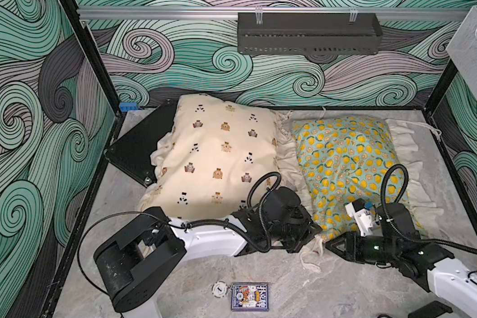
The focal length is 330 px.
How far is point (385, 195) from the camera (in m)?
0.681
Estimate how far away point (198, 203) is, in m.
0.887
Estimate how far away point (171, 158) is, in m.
0.931
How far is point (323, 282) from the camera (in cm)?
83.8
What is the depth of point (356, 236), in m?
0.739
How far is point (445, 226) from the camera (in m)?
0.938
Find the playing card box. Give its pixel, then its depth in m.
(244, 296), 0.799 m
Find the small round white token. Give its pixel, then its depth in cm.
(219, 289), 82.4 cm
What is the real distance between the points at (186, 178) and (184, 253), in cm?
42.4
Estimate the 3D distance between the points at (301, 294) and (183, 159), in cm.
46.6
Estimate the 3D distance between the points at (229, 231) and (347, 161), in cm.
50.4
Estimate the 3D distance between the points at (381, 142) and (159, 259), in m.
0.778
